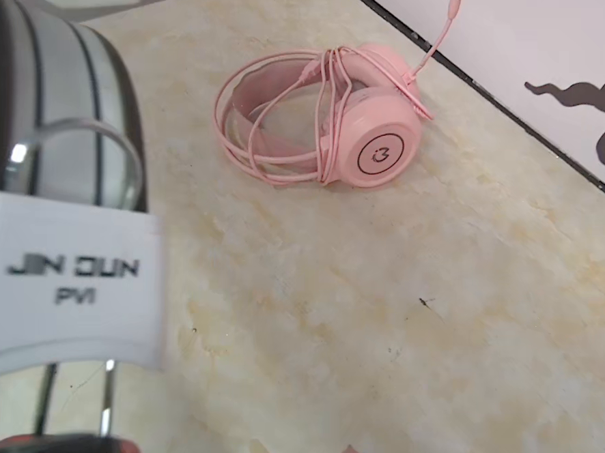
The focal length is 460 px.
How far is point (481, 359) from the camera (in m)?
0.411
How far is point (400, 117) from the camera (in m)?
0.440
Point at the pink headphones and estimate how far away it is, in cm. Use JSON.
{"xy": [369, 112], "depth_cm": 43.2}
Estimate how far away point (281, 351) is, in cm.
38.7
